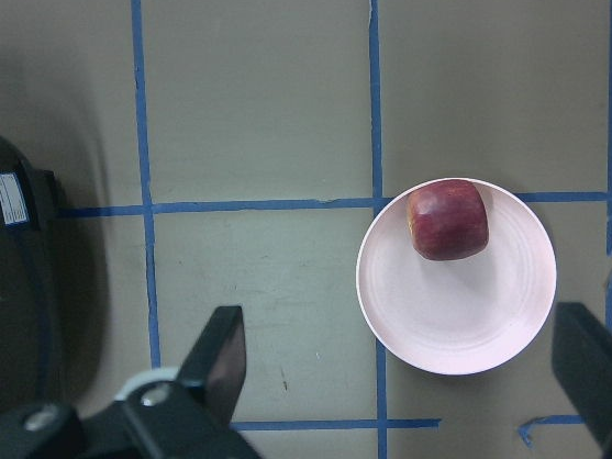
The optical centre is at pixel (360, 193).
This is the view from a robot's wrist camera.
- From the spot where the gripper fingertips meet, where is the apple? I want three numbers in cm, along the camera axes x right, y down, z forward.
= 6.5, -1.3, 29.3
